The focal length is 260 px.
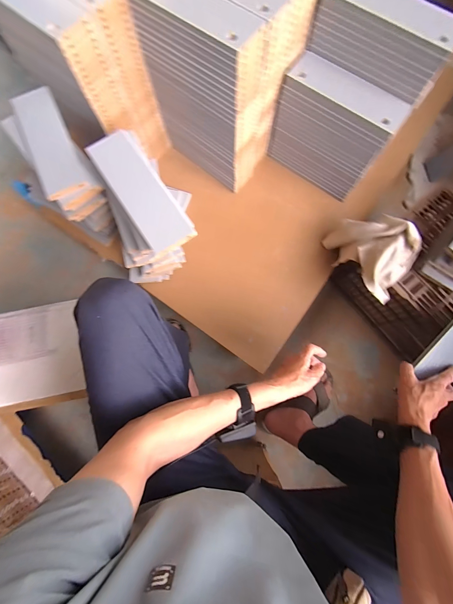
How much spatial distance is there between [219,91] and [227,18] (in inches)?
3.94

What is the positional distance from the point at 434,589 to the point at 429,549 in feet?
0.127

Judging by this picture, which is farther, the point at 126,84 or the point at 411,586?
the point at 126,84

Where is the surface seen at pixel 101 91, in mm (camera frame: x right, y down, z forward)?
(-269, -451, 556)

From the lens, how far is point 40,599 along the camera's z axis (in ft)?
0.499

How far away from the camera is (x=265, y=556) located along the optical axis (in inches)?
11.13

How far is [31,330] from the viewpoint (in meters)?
0.624

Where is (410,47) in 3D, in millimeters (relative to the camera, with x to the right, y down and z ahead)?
(346, -480, 488)

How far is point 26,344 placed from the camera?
2.048 ft

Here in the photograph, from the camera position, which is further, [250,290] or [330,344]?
[330,344]

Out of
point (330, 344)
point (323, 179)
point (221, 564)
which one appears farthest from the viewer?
point (330, 344)

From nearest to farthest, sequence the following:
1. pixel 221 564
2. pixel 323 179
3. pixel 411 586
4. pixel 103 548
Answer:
pixel 103 548
pixel 221 564
pixel 411 586
pixel 323 179

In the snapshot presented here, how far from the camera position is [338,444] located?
2.087 feet

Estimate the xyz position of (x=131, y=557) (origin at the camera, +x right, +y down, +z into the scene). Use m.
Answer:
(-0.075, 0.203, 0.206)

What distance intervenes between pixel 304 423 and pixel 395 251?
47.2 centimetres

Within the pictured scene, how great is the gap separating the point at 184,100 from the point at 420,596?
0.939m

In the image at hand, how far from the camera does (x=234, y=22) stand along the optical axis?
43.9cm

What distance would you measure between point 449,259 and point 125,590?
743 millimetres

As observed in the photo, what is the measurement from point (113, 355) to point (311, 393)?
0.598 meters

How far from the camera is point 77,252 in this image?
92.1 centimetres

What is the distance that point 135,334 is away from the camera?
1.268 ft

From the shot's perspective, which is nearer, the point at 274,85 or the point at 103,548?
the point at 103,548

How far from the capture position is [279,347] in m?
0.699
